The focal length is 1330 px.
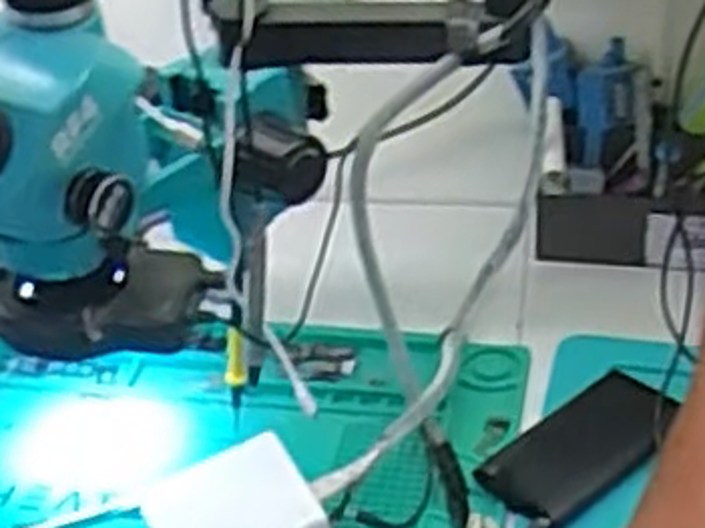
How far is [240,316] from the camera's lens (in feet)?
2.61

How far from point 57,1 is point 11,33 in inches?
1.29

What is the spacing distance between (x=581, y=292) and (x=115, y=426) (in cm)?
35.7

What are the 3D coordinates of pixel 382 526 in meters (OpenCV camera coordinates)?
(0.018, 0.154, 0.780)

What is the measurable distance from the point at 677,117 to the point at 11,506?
50.2 centimetres

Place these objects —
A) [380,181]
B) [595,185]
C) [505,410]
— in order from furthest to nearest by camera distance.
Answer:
[380,181] > [595,185] > [505,410]

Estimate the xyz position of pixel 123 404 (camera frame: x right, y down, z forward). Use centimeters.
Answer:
(-14.9, 9.3, 90.1)

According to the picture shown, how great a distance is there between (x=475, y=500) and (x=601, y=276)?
28.3cm

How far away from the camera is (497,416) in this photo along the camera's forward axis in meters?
0.86

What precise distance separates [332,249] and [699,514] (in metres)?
0.85

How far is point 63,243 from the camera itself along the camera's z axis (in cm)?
70.7

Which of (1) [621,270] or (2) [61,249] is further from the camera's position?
(1) [621,270]

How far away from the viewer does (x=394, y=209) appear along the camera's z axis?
3.596 ft

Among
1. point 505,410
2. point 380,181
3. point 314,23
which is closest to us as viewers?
point 314,23

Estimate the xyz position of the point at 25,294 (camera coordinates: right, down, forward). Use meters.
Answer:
(-0.182, 0.017, 0.773)

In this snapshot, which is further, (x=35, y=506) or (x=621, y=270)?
(x=621, y=270)

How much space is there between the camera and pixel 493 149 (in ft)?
3.43

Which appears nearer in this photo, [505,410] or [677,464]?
[677,464]

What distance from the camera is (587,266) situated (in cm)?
99.6

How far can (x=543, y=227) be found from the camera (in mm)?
992

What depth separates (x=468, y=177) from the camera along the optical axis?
3.505 ft

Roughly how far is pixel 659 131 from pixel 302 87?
25.7cm

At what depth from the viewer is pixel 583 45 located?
96.5 cm
